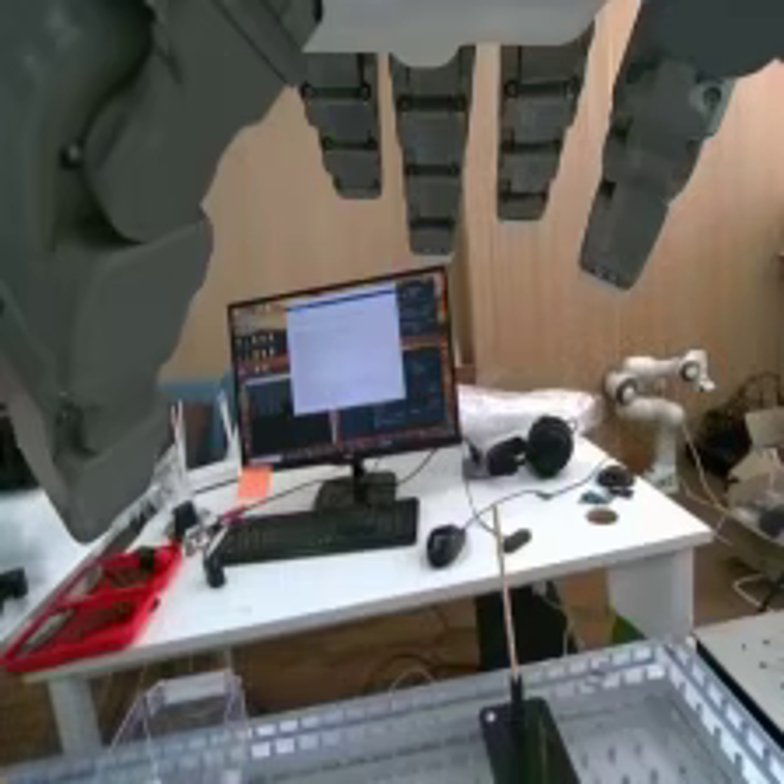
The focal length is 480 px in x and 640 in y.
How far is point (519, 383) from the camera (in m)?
2.742
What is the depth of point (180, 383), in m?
2.661
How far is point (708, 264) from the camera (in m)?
2.843
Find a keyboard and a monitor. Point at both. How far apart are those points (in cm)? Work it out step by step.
Keyboard: at (358, 530), depth ≈ 100.6 cm
Monitor: at (351, 372), depth ≈ 115.5 cm
Offset in the image plane ≈ 25.5 cm
Depth offset = 115.5 − 100.6 = 14.9 cm
Distance = √(offset in the image plane² + depth offset²) = √(25.5² + 14.9²) = 29.5 cm
